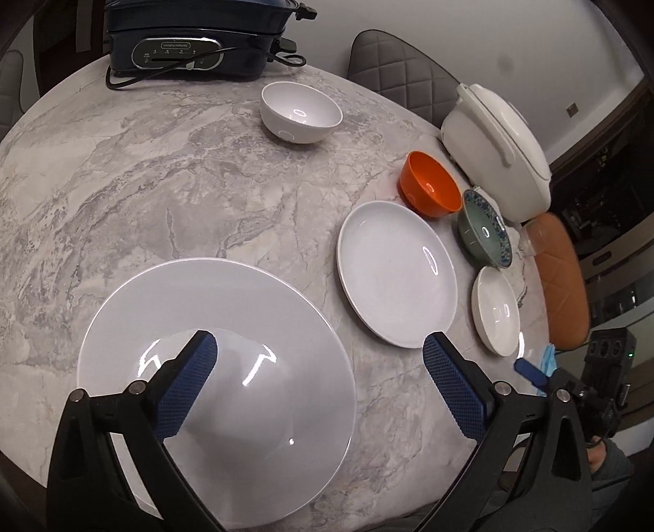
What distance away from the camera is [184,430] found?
0.464 feet

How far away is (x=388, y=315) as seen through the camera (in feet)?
0.845

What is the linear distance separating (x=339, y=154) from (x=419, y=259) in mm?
183

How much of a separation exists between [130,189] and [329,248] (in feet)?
0.726

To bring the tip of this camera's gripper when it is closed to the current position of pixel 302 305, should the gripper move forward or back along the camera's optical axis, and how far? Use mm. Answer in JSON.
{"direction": "forward", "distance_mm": 70}

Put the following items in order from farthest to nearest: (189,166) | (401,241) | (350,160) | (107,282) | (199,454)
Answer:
(350,160) → (401,241) → (189,166) → (107,282) → (199,454)

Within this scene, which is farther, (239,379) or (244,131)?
(244,131)

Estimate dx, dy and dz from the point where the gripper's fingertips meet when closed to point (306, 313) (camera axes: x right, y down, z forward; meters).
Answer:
(-0.010, 0.006, 0.070)

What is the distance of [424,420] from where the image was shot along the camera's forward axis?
8.80 inches

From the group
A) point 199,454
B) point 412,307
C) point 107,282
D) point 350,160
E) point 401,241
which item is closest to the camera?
point 199,454

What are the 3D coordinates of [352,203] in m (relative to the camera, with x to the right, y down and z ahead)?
(0.041, -0.072, 0.303)

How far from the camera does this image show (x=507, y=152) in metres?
0.358

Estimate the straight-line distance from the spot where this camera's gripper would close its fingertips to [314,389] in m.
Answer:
0.094

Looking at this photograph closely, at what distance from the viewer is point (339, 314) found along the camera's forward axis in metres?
0.237

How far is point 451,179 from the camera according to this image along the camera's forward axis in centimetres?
35.6

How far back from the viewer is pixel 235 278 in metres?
0.187

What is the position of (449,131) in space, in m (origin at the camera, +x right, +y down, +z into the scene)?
(0.292, -0.293, 0.455)

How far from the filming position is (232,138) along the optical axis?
271 millimetres

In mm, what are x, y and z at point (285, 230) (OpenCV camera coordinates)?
(-33, -32, 250)

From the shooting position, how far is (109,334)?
0.133m

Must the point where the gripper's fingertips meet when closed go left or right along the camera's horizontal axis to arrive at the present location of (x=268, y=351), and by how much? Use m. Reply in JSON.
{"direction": "left", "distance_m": 0.042}

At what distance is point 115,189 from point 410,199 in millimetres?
368

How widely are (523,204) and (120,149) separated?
71.1cm

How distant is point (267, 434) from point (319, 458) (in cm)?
4.7

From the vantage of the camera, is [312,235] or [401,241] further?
[401,241]

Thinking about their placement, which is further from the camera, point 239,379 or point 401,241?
point 401,241

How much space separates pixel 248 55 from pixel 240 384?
1.409 feet
